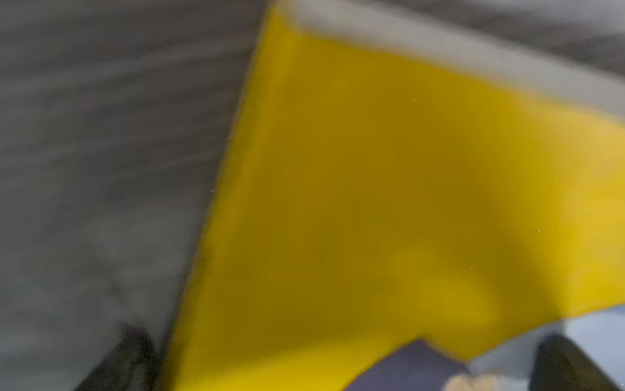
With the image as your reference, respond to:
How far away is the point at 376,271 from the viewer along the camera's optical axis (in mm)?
84

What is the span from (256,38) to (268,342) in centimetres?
4.7

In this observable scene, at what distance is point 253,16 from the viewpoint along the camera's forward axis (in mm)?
68

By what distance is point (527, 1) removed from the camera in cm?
7.2

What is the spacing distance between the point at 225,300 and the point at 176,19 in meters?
0.041

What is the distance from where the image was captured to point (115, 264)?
3.59 inches

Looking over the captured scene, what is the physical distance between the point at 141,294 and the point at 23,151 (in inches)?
1.24

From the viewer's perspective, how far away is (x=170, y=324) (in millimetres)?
102

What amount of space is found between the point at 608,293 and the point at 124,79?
8.6 centimetres

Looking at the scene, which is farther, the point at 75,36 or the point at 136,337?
the point at 136,337

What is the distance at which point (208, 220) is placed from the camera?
8.1 centimetres

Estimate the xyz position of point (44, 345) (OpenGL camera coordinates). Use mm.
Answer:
(-46, -23, -100)

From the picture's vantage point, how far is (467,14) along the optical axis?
7.2 centimetres

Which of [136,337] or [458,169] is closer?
[458,169]

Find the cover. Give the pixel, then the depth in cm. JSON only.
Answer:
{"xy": [424, 193], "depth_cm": 7.6}

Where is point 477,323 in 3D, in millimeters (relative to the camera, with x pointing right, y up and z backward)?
(29, -20, -94)

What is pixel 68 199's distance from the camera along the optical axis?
8.2cm
